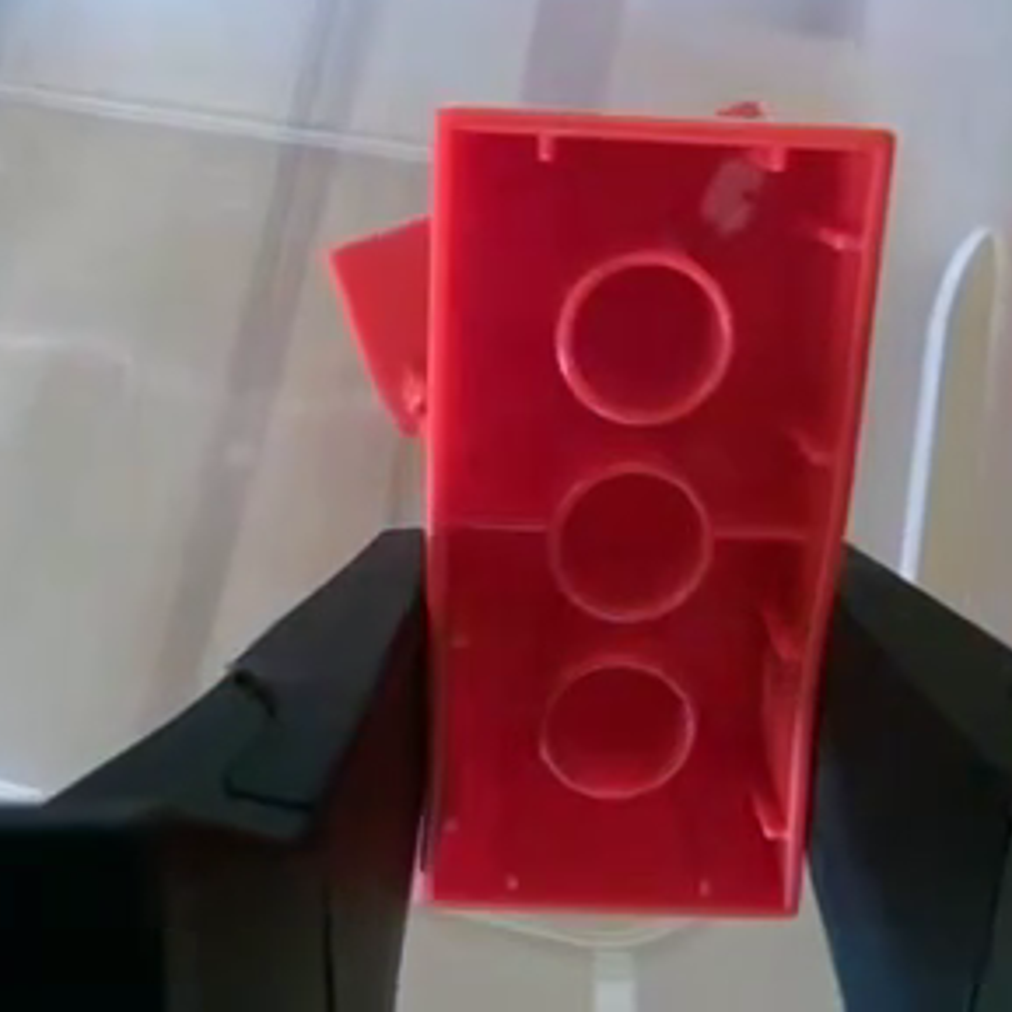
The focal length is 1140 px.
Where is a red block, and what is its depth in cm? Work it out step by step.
Position in the image: (649, 243)
Edge pixels: (591, 908), (617, 120)
Size in pixels = √((617 - 591)² + (908 - 120)²) = 788 px
Physical size ≈ 6.2 cm
Depth = focal length · physical size / size in pixels = 1140 · 6.2 / 788 = 9.0 cm
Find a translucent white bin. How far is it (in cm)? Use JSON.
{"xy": [64, 456], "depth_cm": 18.3}
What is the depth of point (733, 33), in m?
0.20
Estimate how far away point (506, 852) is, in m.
0.09
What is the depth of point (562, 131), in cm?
8.0
